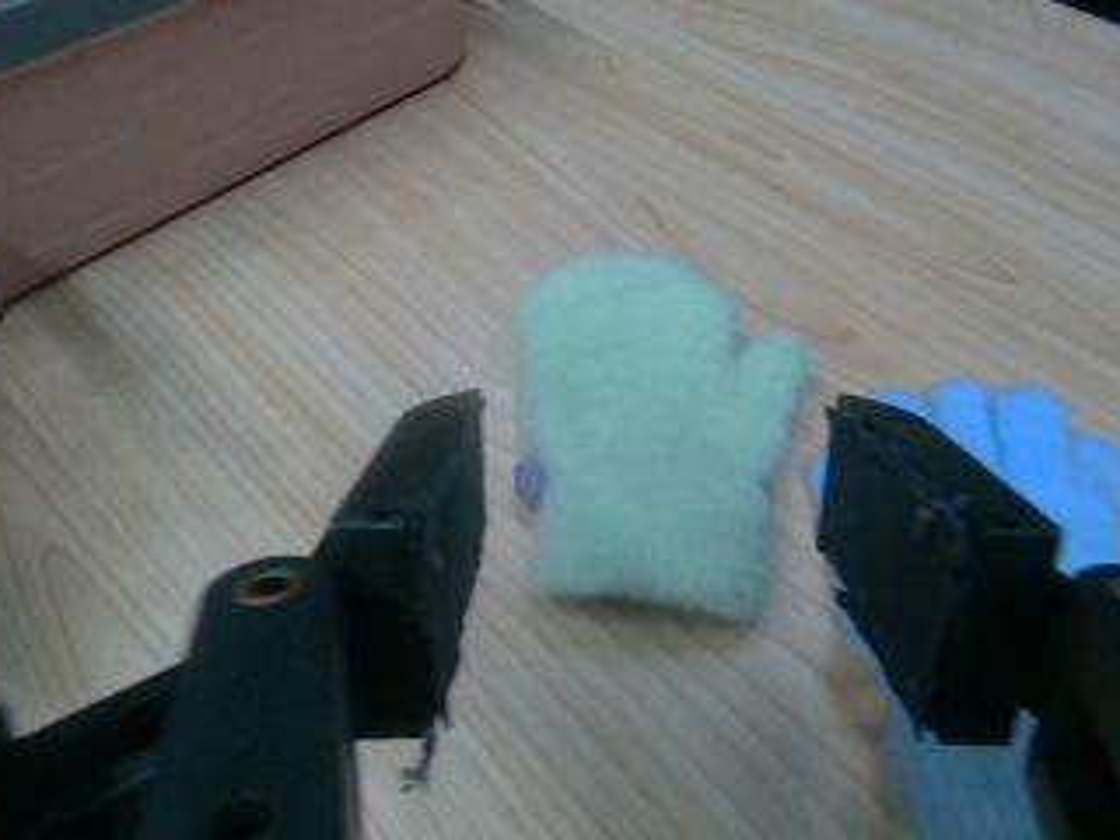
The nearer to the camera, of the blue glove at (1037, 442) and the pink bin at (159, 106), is the blue glove.
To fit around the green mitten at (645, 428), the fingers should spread 2.8 in.
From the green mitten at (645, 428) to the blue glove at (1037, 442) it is 4.4 in.
